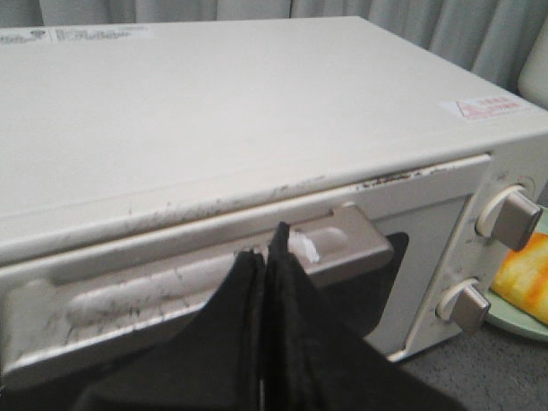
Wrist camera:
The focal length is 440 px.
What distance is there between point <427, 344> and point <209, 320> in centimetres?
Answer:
29.2 cm or so.
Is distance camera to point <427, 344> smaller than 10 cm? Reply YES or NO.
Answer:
NO.
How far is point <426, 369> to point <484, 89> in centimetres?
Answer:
roughly 21.7 cm
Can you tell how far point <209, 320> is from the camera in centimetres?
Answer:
Maybe 8.3 cm.
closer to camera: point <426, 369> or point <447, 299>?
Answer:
That would be point <447, 299>.
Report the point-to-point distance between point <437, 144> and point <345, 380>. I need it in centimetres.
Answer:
They're about 17.6 cm apart.
